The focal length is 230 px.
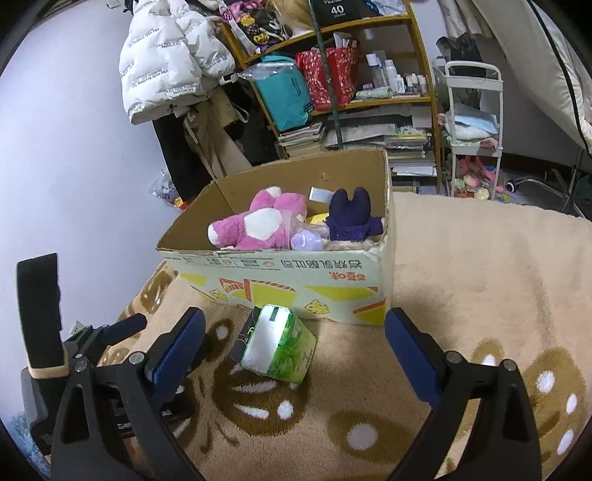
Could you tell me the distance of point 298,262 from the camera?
154 mm

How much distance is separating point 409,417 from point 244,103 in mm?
1230

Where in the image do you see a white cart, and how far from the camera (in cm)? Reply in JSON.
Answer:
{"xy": [475, 150], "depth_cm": 51.5}

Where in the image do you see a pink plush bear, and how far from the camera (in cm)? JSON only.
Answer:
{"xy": [259, 224], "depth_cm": 23.1}

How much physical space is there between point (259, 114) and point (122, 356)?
1109 mm

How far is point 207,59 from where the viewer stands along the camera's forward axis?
59.6 centimetres

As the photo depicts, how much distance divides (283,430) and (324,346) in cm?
9.5

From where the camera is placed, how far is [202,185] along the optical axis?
100.0 cm

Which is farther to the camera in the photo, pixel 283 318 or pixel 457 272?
pixel 457 272

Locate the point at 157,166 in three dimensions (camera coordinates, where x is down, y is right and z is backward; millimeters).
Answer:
(-426, -741, -1014)

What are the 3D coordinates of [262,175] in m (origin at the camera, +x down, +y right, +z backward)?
(-0.092, -0.043, -0.288)

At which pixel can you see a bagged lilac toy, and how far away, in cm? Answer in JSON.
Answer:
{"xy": [305, 239], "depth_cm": 19.2}

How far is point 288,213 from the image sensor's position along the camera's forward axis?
247mm

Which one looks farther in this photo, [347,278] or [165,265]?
[165,265]

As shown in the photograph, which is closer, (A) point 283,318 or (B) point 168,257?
(A) point 283,318

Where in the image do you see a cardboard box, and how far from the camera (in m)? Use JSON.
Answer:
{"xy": [281, 281], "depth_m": 0.183}

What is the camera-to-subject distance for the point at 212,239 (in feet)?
0.70

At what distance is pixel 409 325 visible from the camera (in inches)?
3.44

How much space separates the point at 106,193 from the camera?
82.1 cm

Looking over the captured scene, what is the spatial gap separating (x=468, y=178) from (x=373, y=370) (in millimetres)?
882

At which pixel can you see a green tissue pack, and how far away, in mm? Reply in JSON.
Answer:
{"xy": [278, 342], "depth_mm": 152}

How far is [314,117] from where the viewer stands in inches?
33.61

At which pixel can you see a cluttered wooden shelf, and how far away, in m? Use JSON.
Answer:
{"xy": [370, 74], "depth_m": 0.709}
